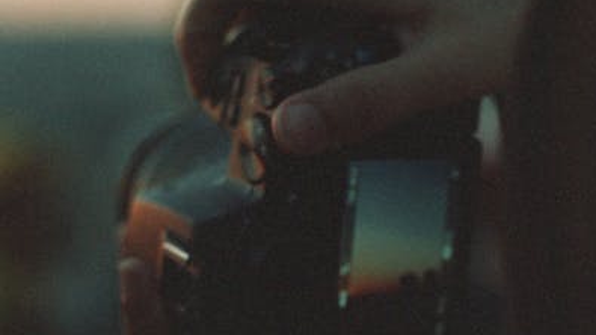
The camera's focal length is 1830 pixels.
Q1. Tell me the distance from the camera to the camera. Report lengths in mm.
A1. 599

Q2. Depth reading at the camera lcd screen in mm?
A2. 594

